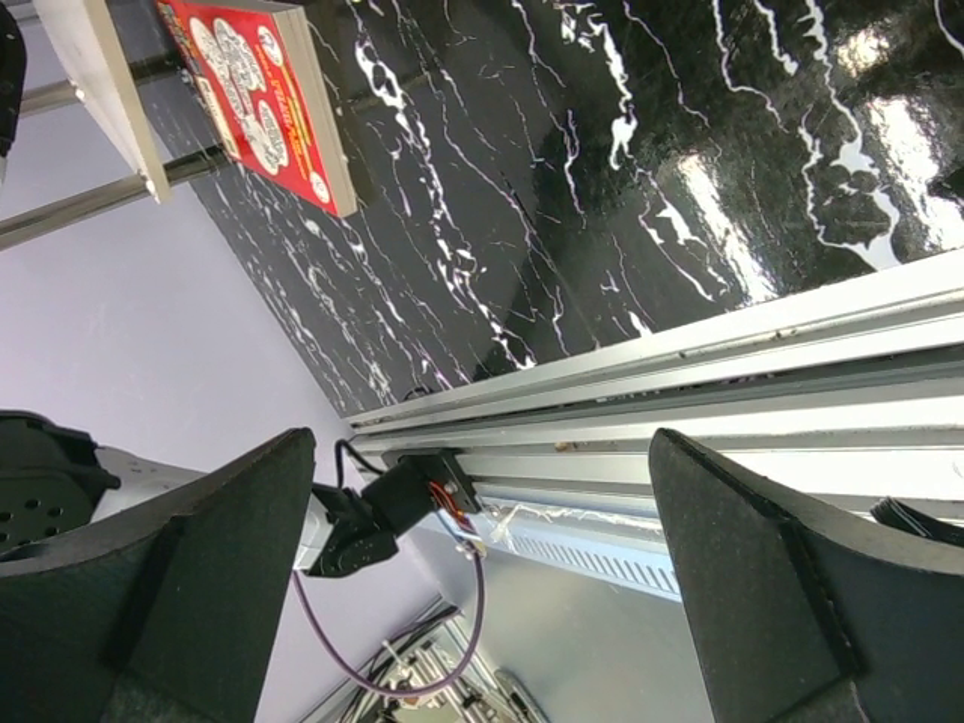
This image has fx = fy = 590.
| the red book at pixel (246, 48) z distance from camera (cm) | 38 |
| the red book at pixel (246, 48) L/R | left |
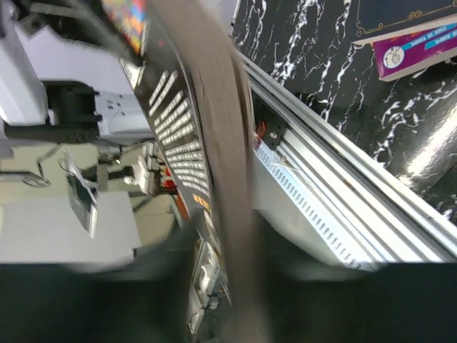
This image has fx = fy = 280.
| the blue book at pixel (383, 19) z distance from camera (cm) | 30 |
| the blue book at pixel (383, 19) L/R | right |
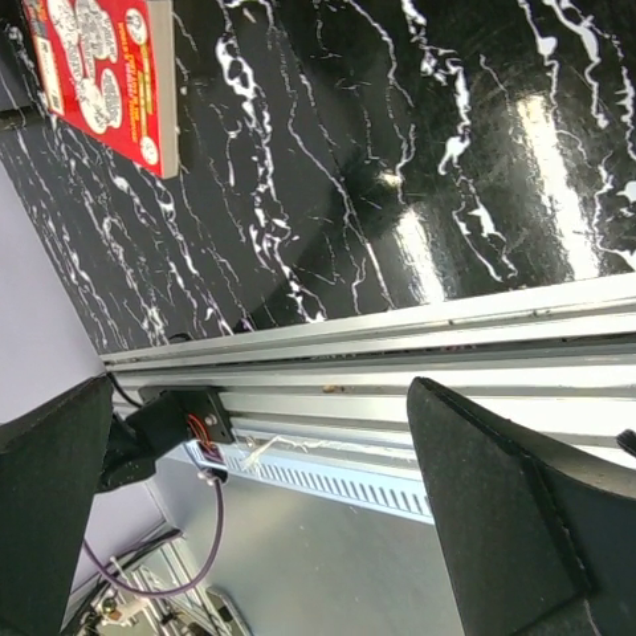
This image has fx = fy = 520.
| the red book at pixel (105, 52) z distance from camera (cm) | 41 |
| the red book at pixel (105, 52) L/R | left |
